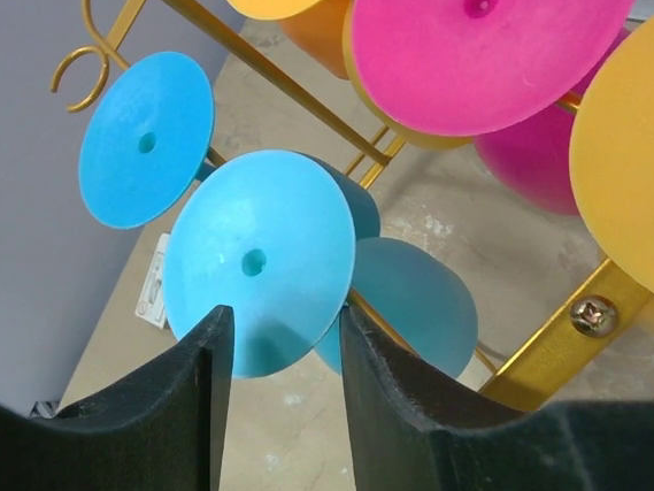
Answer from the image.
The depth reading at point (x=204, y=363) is 98 mm.
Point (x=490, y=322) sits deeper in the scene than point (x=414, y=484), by 386 mm.
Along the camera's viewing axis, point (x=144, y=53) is 602 mm out.
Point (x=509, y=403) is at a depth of 125 mm.
